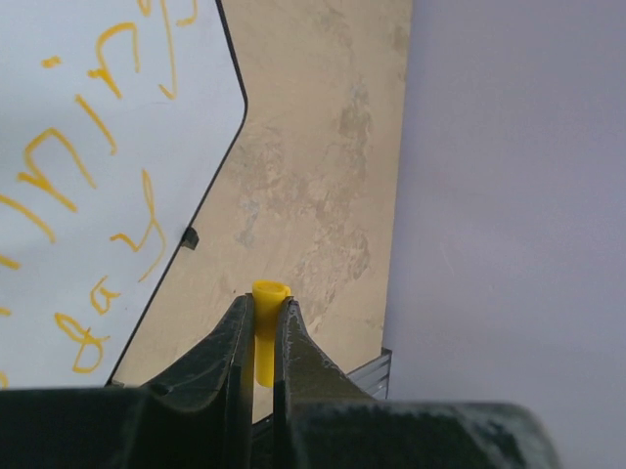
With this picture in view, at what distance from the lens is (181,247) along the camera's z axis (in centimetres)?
42.0

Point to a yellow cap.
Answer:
[268, 322]

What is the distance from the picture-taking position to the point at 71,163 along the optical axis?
0.710 ft

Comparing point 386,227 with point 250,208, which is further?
point 386,227

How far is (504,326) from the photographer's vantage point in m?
0.679

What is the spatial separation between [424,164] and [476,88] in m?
0.143

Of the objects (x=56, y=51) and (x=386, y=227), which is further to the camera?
(x=386, y=227)

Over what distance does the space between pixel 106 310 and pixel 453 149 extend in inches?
23.40

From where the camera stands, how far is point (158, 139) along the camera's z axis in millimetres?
287

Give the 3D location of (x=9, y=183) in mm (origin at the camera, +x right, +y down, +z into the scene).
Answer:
(-139, -24, 183)

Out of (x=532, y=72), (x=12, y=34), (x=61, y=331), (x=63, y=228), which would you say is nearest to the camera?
(x=12, y=34)

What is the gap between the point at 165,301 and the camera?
0.413 m

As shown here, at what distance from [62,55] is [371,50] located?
0.532m

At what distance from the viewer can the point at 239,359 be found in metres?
0.092

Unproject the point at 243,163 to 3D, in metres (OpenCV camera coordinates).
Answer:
(-0.079, -0.079, 0.469)

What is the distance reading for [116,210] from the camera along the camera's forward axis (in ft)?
0.886

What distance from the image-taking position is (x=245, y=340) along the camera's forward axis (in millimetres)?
101

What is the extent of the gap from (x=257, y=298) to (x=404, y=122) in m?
0.676
